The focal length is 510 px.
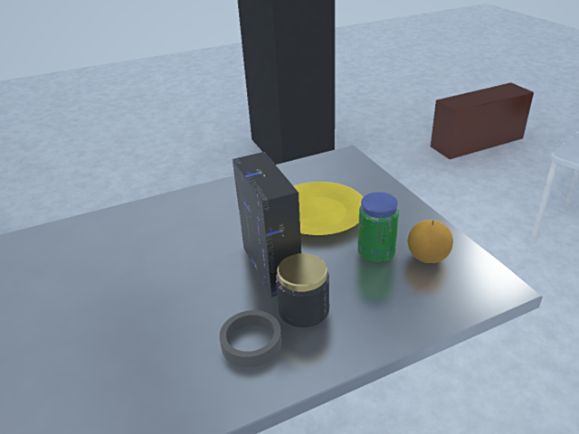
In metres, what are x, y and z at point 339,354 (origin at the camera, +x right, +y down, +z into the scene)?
(0.078, 0.215, 0.786)

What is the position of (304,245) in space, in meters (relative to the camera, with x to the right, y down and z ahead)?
(0.030, 0.057, 1.016)

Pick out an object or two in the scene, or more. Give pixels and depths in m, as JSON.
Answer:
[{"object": "jar", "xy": [303, 290], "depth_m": 0.787}, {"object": "box", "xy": [267, 214], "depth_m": 0.800}, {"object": "plate", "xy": [327, 207], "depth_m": 1.116}]

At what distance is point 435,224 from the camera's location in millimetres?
922

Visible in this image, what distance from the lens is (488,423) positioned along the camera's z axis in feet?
5.264

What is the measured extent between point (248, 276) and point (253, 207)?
0.164 m

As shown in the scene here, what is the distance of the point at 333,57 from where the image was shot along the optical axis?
269.3 cm

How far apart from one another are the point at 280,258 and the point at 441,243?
29.4 cm

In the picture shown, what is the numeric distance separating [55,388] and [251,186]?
1.381ft

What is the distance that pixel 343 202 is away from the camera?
112.8cm

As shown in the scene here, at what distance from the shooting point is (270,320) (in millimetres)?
821

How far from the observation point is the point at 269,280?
88.3cm

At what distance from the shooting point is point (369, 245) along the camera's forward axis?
936mm

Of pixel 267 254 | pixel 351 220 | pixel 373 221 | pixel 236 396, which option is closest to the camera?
pixel 236 396

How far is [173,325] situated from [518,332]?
152.2cm

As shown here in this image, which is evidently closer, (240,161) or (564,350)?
(240,161)

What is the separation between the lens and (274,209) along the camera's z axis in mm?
800

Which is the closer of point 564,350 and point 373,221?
point 373,221
